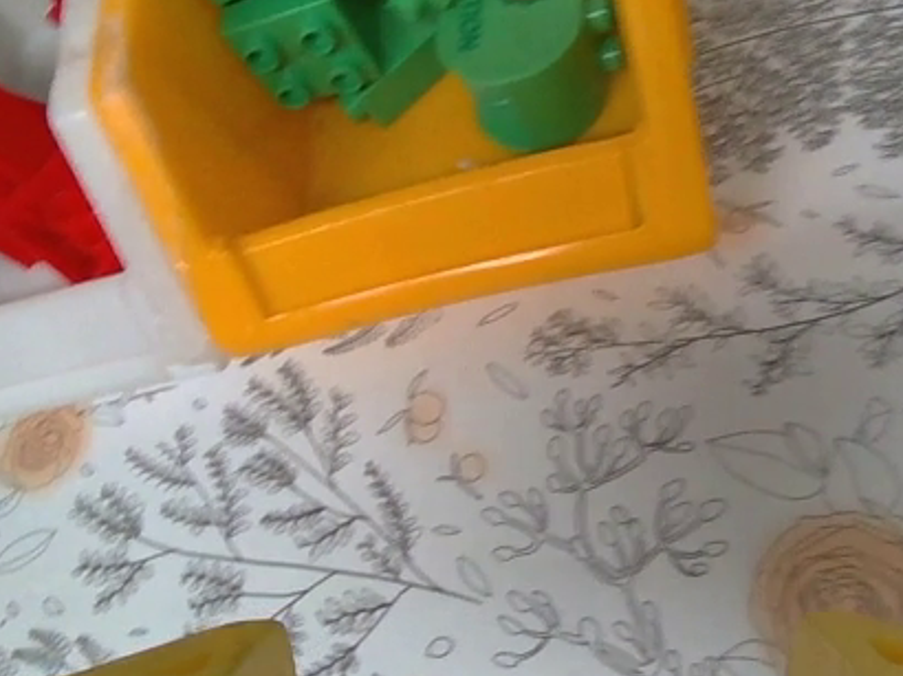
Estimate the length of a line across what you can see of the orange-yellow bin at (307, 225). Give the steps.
Actual size ≈ 12.2 cm
Edges: (90, 90), (684, 12)
Apparent size = √((684 − 90)² + (90 − 12)²) = 599 px
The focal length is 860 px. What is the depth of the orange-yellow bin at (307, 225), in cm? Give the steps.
Distance from the camera = focal length × actual size ÷ apparent size = 860 × 12.2 ÷ 599 = 17.5 cm
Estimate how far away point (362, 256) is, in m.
0.19
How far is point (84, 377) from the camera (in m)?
0.21
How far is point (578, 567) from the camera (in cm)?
19.2
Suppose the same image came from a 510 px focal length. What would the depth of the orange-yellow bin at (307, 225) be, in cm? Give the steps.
Distance from the camera = focal length × actual size ÷ apparent size = 510 × 12.2 ÷ 599 = 10.4 cm
